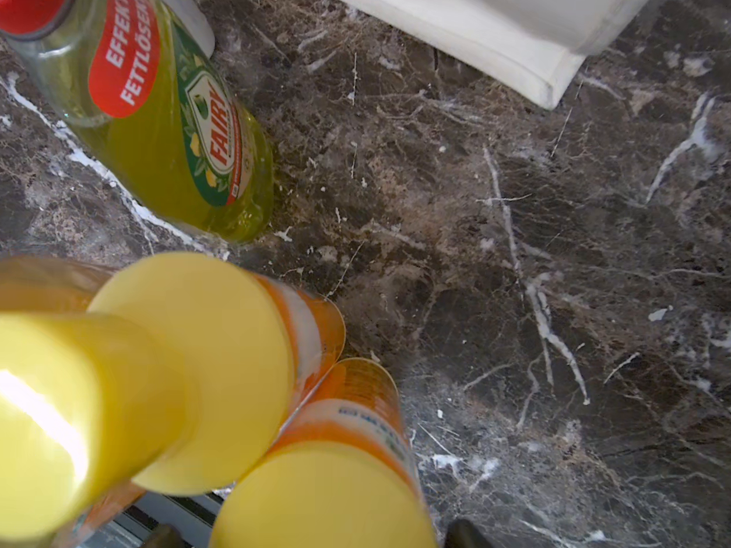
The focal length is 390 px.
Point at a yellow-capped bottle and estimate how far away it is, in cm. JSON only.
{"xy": [149, 389], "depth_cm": 5.9}
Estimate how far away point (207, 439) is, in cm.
7.9
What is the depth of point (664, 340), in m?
0.250
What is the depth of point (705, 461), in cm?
24.7
